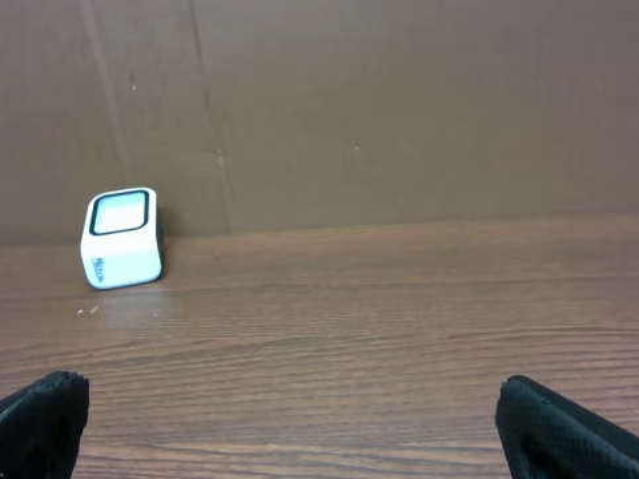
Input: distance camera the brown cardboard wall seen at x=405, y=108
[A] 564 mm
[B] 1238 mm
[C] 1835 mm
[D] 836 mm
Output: A
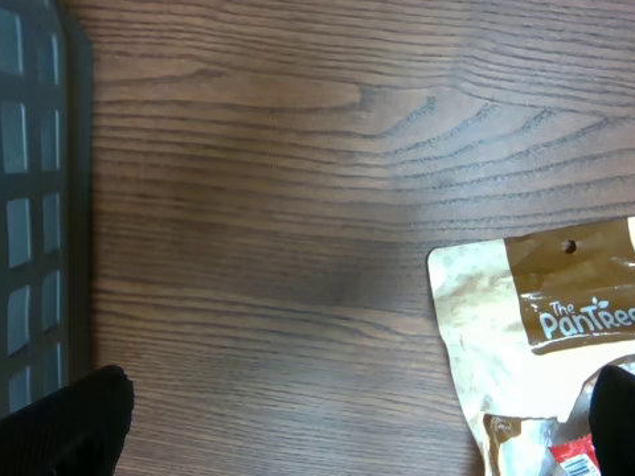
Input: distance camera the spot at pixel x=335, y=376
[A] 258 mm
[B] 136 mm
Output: A
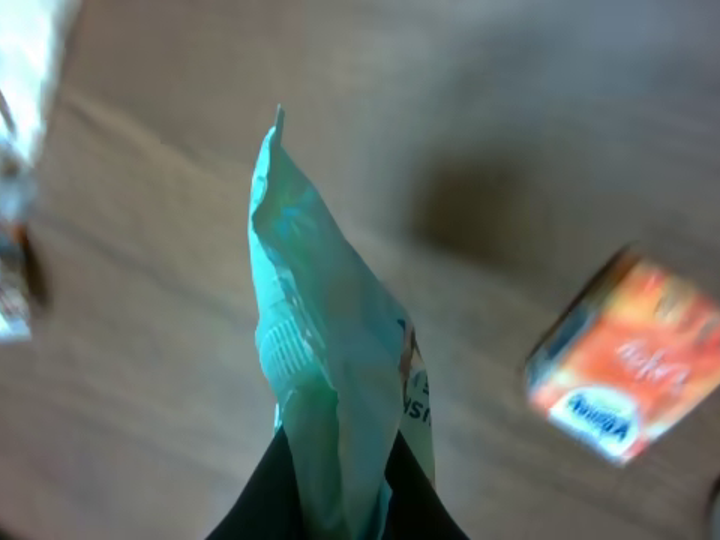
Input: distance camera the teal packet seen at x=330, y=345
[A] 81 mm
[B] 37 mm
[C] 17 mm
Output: A
